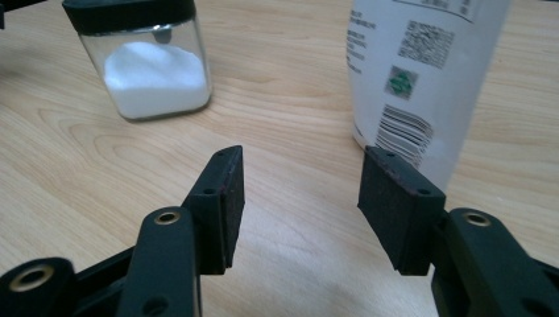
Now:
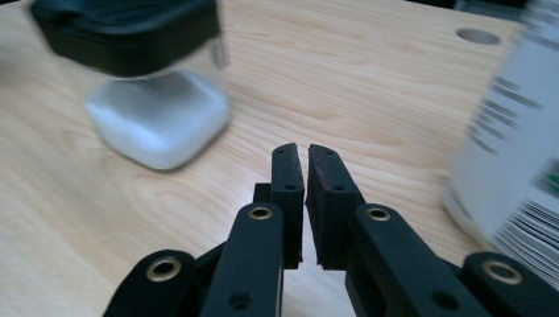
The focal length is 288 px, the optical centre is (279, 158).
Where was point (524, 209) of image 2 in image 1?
[384, 112]
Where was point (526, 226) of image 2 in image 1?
[388, 126]
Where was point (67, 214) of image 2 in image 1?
[38, 167]
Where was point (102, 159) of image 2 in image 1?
[69, 127]
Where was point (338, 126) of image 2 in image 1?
[275, 86]
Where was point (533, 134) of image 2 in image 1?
[376, 49]
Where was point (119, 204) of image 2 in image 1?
[81, 156]
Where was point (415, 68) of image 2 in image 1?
hidden
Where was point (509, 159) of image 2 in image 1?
[369, 74]
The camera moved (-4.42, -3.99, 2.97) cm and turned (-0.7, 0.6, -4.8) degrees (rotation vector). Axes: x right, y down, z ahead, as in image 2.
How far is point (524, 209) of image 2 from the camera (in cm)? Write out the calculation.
In image 1: (384, 112)
Lens distortion: small
Corrected for the turn = (384, 112) rotated by (0.7, -0.6, 4.8) degrees = (384, 117)
Shift in x = 384 - 524 = -140 px
Pixels from centre = 384 - 279 = 105 px
Depth = (focal length × move right - pixels from centre × move ahead) / shift = (288 × (-4.42) - 105 × 2.97) / (-140) = (-1272.96 - 311.85) / (-140) = -1584.81 / (-140) = 11.3 cm
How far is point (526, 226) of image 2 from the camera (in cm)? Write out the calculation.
In image 1: (388, 126)
Lens distortion: small
Corrected for the turn = (388, 126) rotated by (0.7, -0.6, 4.8) degrees = (387, 132)
Shift in x = 387 - 526 = -139 px
Pixels from centre = 387 - 279 = 108 px
Depth = (focal length × move right - pixels from centre × move ahead) / shift = (288 × (-4.42) - 108 × 2.97) / (-139) = (-1272.96 - 320.76) / (-139) = -1593.72 / (-139) = 11.5 cm
